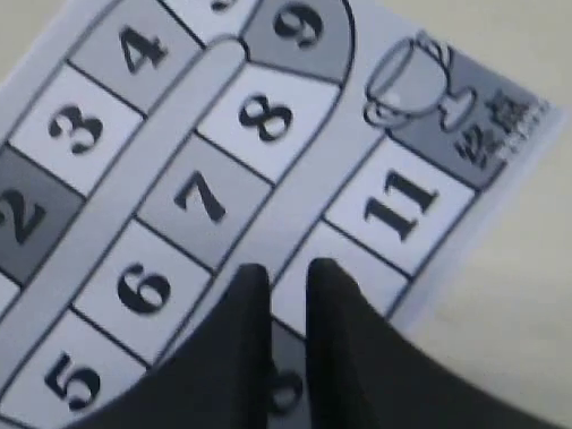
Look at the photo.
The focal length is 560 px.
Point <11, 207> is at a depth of 24.2 cm.
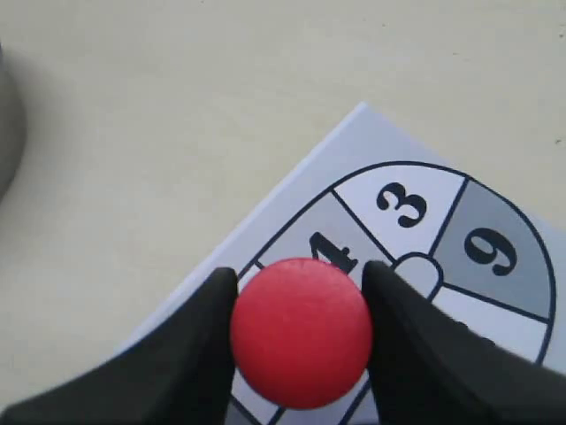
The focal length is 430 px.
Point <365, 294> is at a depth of 11.0 cm.
